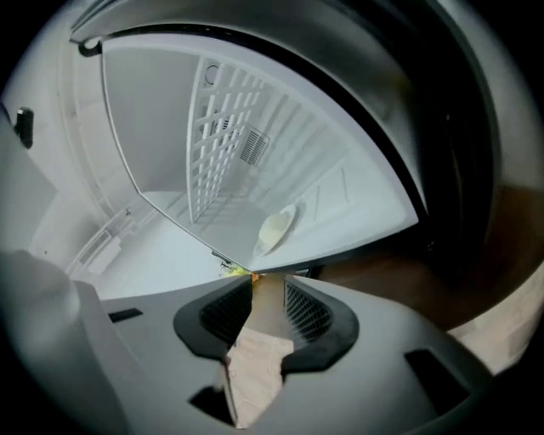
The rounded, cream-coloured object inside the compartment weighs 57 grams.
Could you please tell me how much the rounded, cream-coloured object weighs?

57 grams

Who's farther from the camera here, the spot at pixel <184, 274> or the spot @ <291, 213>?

the spot at pixel <184, 274>

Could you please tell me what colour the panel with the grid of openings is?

The panel with the grid of openings is white.

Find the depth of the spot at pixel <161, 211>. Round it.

12 in

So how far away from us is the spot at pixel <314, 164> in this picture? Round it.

11 in

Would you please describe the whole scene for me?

A two-fingered gripper with black ribbed pads points towards an open, pale compartment. Inside the compartment are a panel with a grid of openings, a small slatted patch on the wall and a rounded, cream-coloured object. The view is circular and dark at the corners, with a dark, shiny edge curving around the upper right.

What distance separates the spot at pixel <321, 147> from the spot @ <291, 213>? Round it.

6 in

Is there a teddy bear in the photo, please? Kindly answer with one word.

No

